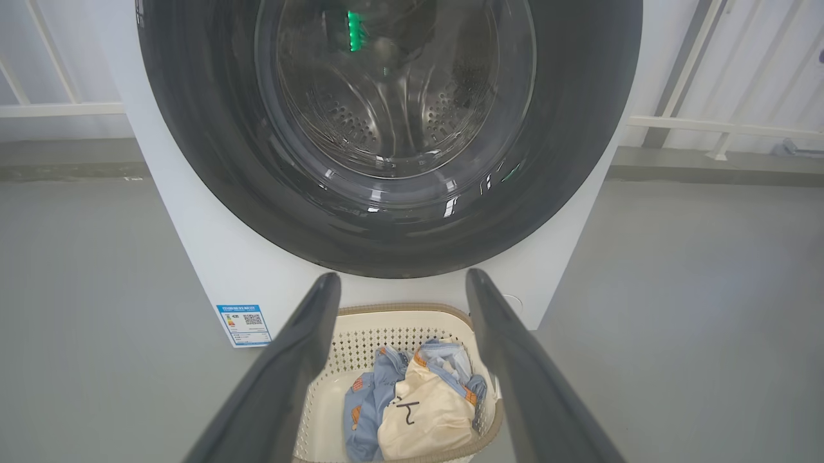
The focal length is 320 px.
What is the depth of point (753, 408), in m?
0.500
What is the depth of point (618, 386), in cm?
53.3
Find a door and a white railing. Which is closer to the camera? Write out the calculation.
Door: pixel (193, 160), depth ~ 33.2 cm
White railing: pixel (709, 125), depth ~ 122.2 cm
Compare the depths: 33.2 < 122.2
Closer to the camera: door
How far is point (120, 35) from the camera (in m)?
0.280
